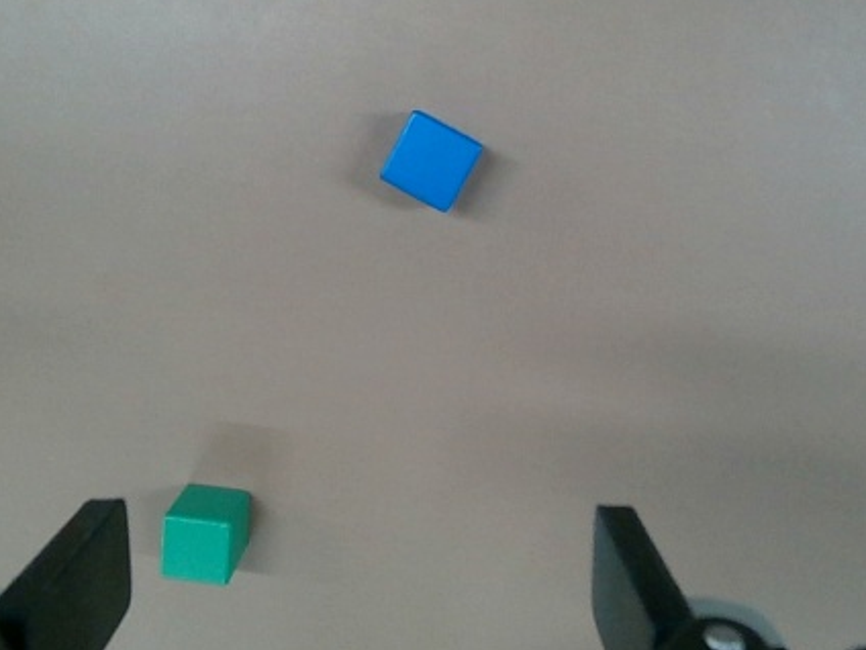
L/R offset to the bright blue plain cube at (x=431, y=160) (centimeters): 2 right
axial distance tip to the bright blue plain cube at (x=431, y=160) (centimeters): 35
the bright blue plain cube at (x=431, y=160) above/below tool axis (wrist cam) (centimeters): 7 up
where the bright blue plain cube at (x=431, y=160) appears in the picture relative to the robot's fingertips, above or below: above
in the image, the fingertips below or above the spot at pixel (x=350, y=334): below
